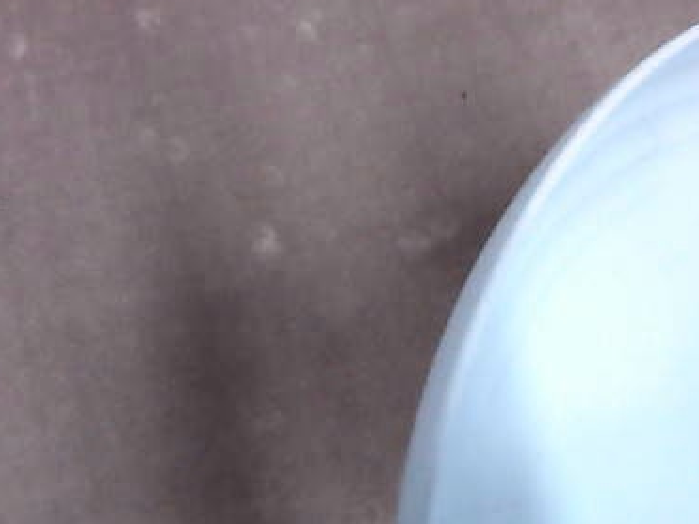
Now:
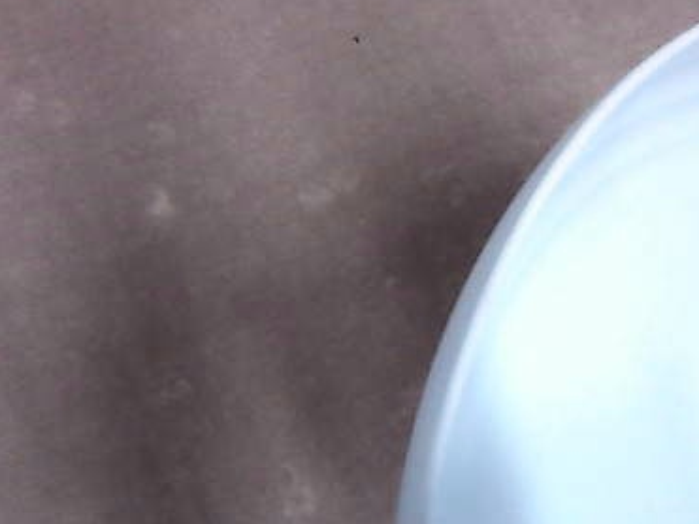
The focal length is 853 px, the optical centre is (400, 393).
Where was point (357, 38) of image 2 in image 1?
[462, 93]
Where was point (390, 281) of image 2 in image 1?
hidden
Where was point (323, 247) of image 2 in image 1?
[419, 291]
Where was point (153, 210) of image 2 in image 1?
[260, 246]
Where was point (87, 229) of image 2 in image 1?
[197, 260]
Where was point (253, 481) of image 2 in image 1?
[339, 514]
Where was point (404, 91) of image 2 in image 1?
[505, 146]
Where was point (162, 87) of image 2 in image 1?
[276, 131]
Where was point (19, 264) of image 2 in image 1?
[131, 290]
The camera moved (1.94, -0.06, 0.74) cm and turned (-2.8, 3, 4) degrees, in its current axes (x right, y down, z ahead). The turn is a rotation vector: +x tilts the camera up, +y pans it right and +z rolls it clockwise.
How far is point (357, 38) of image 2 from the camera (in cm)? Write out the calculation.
Same point in image 1: (462, 93)
Lens distortion: small
Corrected for the turn = (462, 93) rotated by (2.8, -3, -4) degrees = (395, 44)
Disparity in x = 395 - 357 = 38 px
Pixels from centre = 395 - 400 = -5 px
Depth = (focal length × move right - pixels from centre × move ahead) / disparity = (853 × 1.94 - (-5) × 0.74) / 38 = (1654.82 - (-3.7)) / 38 = 1658.52 / 38 = 43.6 cm
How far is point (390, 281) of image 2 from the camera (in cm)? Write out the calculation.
Same point in image 1: hidden, so can't triangulate
Depth ≈ 39.2 cm
